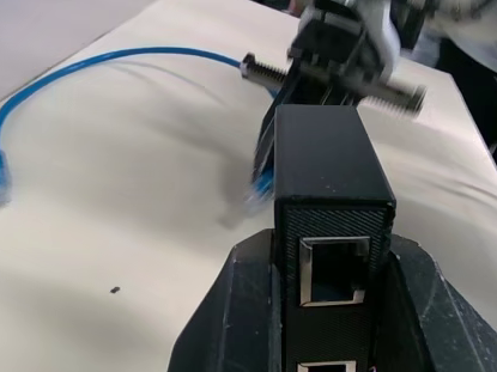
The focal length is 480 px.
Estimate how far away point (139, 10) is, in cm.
47.2
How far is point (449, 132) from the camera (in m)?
0.49
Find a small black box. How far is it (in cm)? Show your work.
Pixel: (335, 202)
Edge pixels: (278, 266), (382, 266)
Size in pixels = 382 - 278 = 104 px
True size ~ 1.7 cm
Depth = focal length * true size / size in pixels = 480 * 1.7 / 104 = 7.8 cm
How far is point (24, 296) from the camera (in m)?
0.19
